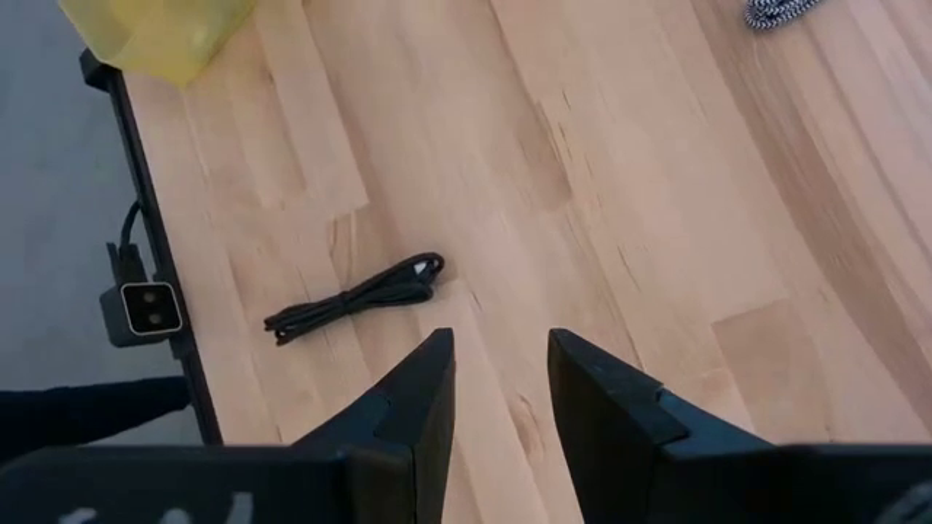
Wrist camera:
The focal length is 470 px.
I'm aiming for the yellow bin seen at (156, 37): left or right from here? left
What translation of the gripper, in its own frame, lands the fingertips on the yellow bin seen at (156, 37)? 24.9 cm to the left / 9.5 cm up / 30.7 cm forward
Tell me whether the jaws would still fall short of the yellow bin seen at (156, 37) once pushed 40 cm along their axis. no
